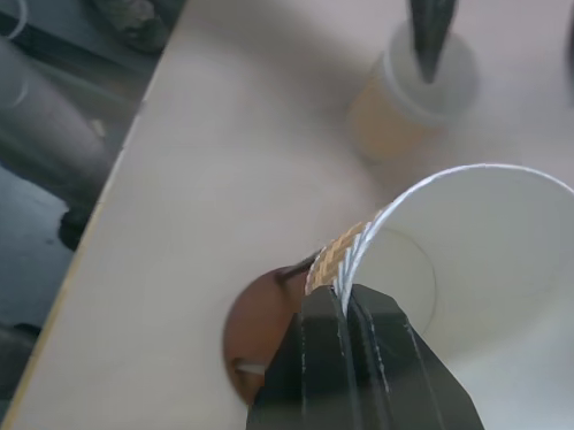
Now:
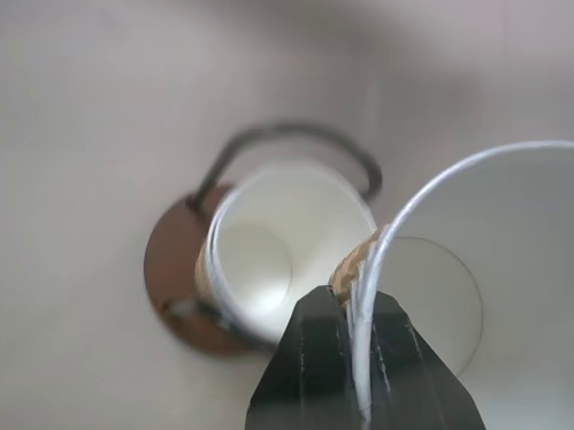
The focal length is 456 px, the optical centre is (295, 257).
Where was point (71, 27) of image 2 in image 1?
[217, 119]
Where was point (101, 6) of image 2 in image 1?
[243, 106]
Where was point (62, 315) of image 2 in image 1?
[152, 350]
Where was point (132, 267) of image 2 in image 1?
[218, 322]
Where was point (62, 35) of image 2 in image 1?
[209, 124]
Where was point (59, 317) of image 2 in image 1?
[148, 352]
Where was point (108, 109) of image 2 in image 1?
[229, 188]
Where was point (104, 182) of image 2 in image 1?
[212, 246]
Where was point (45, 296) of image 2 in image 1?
[142, 330]
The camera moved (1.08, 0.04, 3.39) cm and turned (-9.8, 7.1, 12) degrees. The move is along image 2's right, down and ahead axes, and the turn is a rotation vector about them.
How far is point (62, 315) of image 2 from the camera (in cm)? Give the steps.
In image 1: (152, 350)
Lens distortion: small
Corrected for the turn = (152, 350) rotated by (9.8, -7.1, -12) degrees = (107, 308)
Disparity in x = 107 - 62 = 45 px
Pixels from centre = 107 - 295 = -188 px
Depth = (focal length * move right - pixels from centre * move ahead) / disparity = (456 * 1.08 - (-188) * 3.39) / 45 = (492.48 - (-637.32)) / 45 = 1129.8 / 45 = 25.1 cm
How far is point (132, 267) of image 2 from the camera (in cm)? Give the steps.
In image 1: (218, 322)
Lens distortion: small
Corrected for the turn = (218, 322) rotated by (9.8, -7.1, -12) degrees = (167, 265)
Disparity in x = 167 - 132 = 35 px
Pixels from centre = 167 - 295 = -128 px
Depth = (focal length * move right - pixels from centre * move ahead) / disparity = (456 * 1.08 - (-128) * 3.39) / 35 = (492.48 - (-433.92)) / 35 = 926.4 / 35 = 26.5 cm
